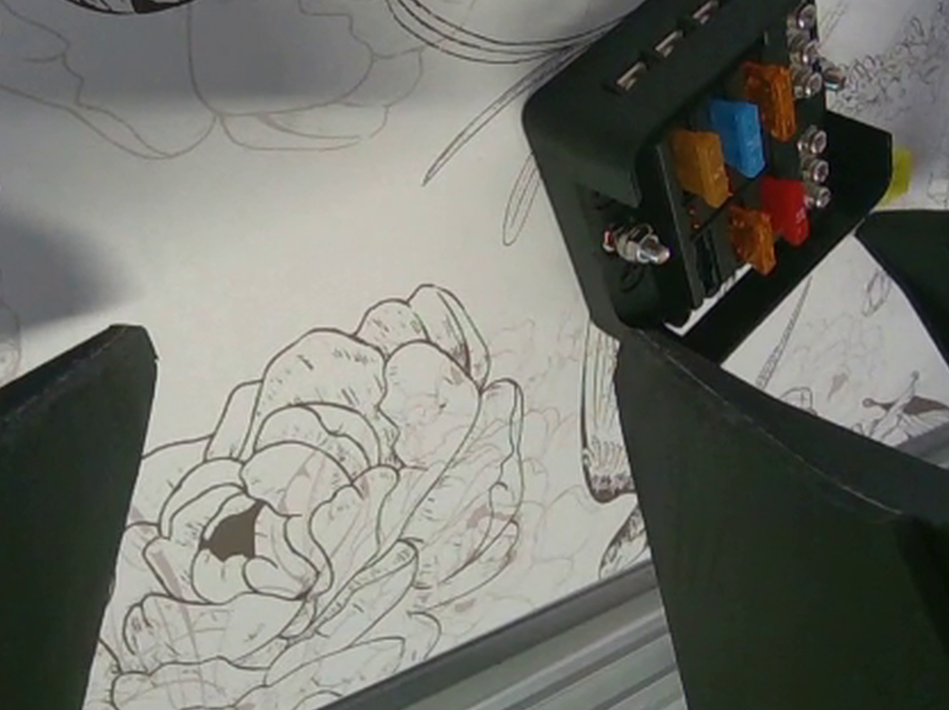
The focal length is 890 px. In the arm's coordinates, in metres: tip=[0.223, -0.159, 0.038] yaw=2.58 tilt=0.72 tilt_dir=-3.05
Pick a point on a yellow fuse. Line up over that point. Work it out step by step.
Yellow fuse: pixel (697, 149)
Spot straight below the gripper: (258, 263)
Gap right in the picture ≈ 0.090 m
Gap up in the picture ≈ 0.014 m
Picture right, in the arm's axes = (cos(yaw), sin(yaw)) = (cos(2.58), sin(2.58)) = (-0.846, 0.533)
Picture up, in the arm's axes = (-sin(yaw), cos(yaw)) = (-0.533, -0.846)
Move = gap right * picture right + gap up * picture up = 0.090 * (-0.846, 0.533) + 0.014 * (-0.533, -0.846) = (-0.084, 0.036) m
Target = tip + move = (0.223, -0.159) + (-0.084, 0.036) = (0.139, -0.123) m
Length of the move = sqrt((-0.084)^2 + 0.036^2) = 0.091 m
Lined up already (within 0.02 m)? 0.091 >= 0.02, so no
